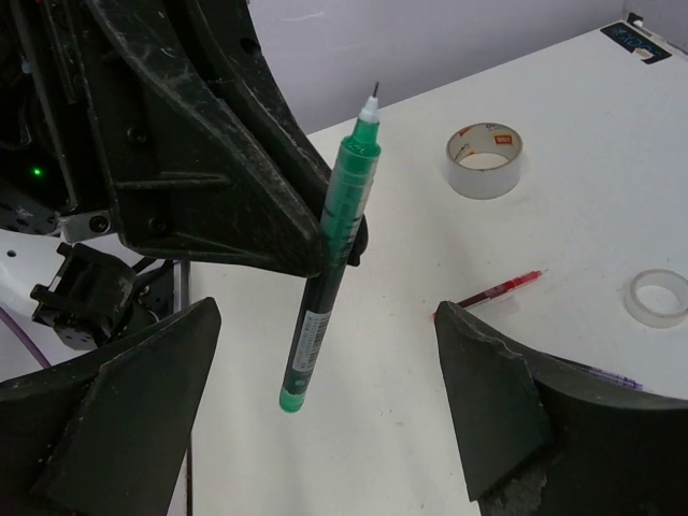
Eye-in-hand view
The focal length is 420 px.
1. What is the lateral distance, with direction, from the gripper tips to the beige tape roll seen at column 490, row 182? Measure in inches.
6.6 in to the right.
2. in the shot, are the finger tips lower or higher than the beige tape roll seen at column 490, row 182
Lower.
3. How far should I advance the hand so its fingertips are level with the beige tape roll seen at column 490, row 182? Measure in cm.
28.7 cm.
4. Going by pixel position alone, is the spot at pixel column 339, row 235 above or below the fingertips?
Above.
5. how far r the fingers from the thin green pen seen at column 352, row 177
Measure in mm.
67 mm.
